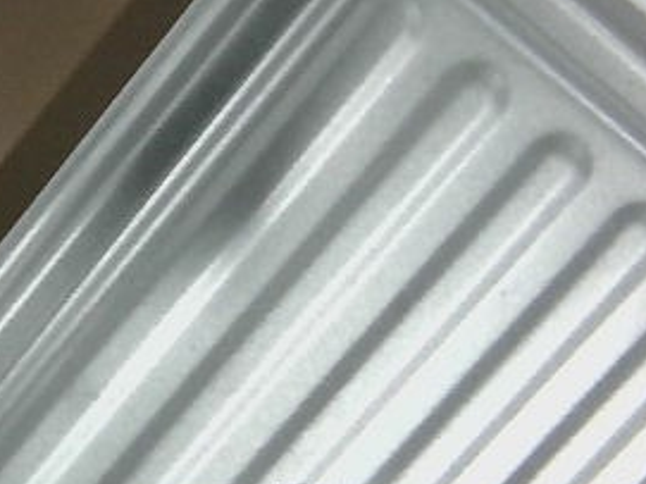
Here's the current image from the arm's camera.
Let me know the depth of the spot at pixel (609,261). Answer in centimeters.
Around 21.2 cm.

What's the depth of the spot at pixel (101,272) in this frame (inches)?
8.1 in from the camera.

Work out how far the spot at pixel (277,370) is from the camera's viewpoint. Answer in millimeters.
About 212 mm from the camera.

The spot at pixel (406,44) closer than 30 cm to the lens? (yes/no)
yes

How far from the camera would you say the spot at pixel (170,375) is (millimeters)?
Looks like 211 mm.

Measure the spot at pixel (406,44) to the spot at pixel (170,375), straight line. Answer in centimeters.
~7.6 cm

